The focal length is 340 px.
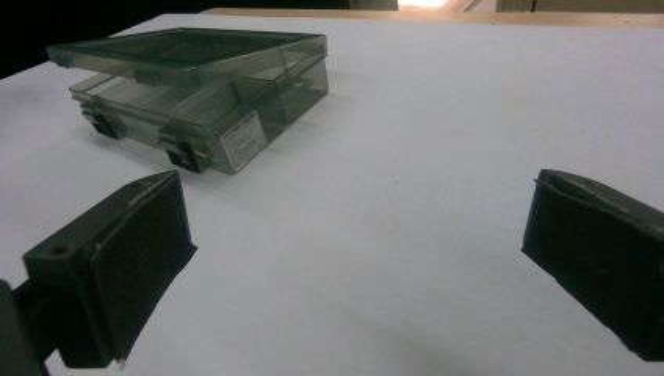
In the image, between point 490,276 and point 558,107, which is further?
point 558,107

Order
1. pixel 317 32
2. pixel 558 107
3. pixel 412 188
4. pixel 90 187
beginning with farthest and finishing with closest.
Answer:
pixel 317 32 > pixel 90 187 > pixel 558 107 > pixel 412 188

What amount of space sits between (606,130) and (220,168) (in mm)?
247

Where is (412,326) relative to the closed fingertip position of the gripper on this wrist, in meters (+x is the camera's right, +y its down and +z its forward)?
(0.024, 0.050, 0.025)

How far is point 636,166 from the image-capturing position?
18.0 centimetres

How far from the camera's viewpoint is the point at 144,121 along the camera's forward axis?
0.248 meters

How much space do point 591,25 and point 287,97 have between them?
331 millimetres

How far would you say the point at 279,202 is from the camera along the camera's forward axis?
20.7cm

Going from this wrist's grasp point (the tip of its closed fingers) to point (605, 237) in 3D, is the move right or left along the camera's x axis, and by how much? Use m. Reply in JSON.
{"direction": "right", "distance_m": 0.044}

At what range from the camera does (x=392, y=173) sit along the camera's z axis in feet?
0.691

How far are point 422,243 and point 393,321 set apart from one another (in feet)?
0.141

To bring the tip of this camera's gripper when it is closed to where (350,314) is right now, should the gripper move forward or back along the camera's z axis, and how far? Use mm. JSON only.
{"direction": "forward", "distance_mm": 34}

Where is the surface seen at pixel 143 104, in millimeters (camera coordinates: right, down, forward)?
(-147, -65, 265)

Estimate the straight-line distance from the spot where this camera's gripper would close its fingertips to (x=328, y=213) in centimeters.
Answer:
8.2

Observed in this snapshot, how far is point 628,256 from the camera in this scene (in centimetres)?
6.1

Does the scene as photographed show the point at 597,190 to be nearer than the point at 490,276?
Yes

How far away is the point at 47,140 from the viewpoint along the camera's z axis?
1.077 ft

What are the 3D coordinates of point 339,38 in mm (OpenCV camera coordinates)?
(9, -177, 403)

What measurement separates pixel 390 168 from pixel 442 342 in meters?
0.110

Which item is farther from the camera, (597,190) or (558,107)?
(558,107)

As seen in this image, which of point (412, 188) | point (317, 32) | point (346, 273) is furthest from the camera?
point (317, 32)

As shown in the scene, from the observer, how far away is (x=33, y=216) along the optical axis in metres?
0.239

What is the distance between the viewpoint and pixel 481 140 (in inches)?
8.66

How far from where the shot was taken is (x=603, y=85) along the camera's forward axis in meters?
0.240

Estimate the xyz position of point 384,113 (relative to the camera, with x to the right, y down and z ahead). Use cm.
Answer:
(4.1, -5.8, 26.4)

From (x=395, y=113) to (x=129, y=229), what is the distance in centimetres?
22.4

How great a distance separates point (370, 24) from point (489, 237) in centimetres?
34.5
